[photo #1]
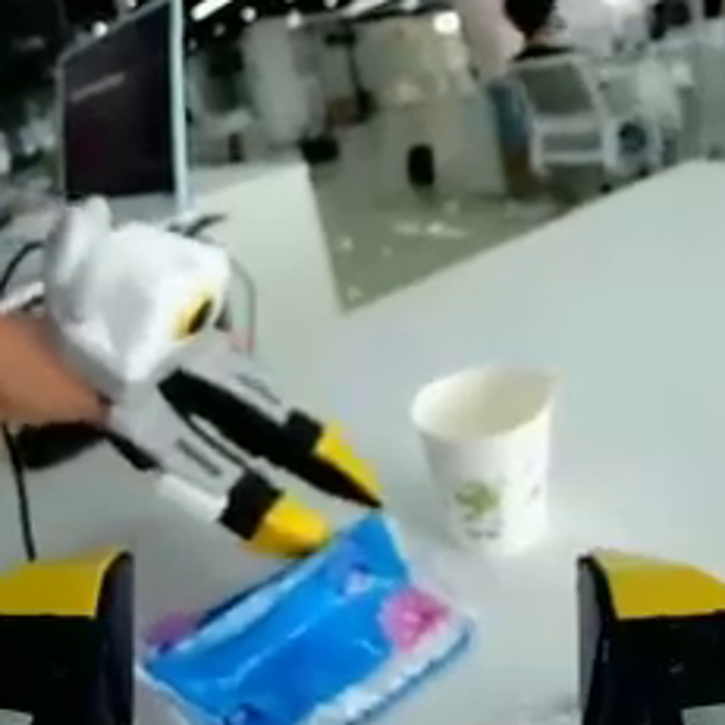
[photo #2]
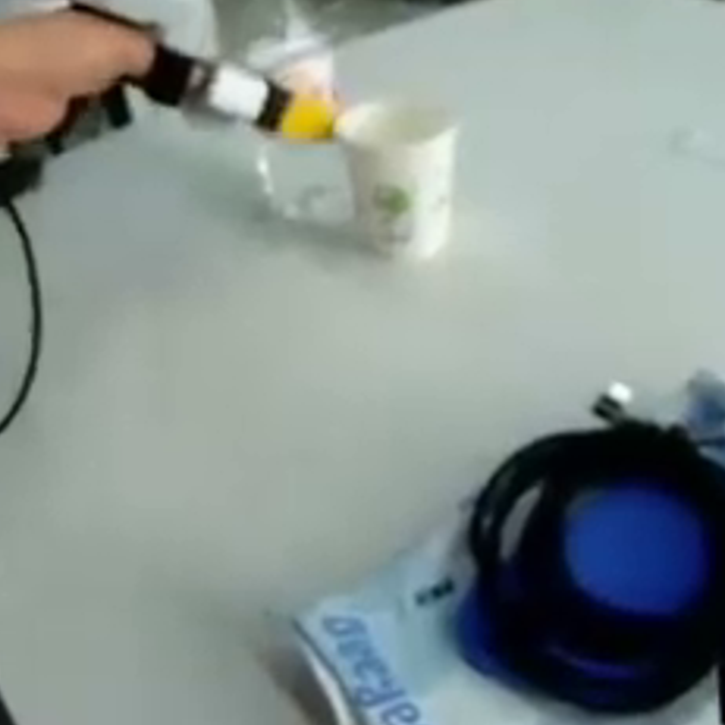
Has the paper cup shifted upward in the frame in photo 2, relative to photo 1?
Yes.
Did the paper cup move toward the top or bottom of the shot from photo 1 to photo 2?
Top.
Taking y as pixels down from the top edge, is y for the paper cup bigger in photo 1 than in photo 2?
Yes.
